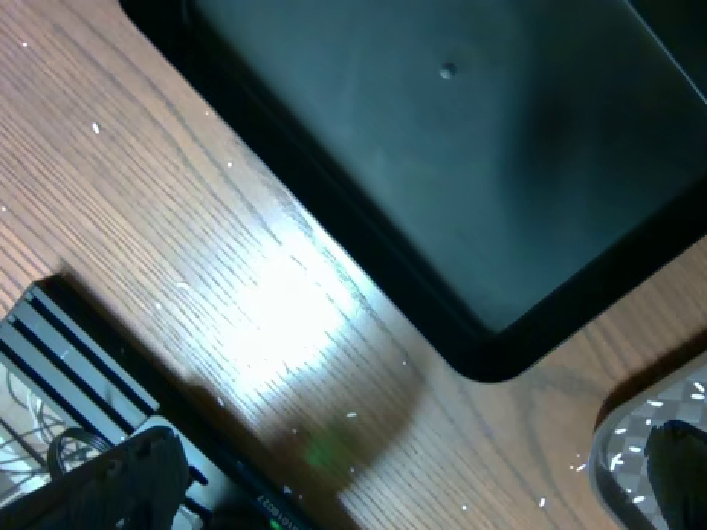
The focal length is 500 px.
what's the in-plane offset to the black tray near (x=518, y=144) from the tool tip's line
(Unit: centimetres) A rough figure will do. Digits only. Positive means right and up.
5, 2

What is the depth gap between the gripper fingertips and the black tray near (x=518, y=144), along the approach direction only in centimetres? A rough figure will do. Digits only.
19

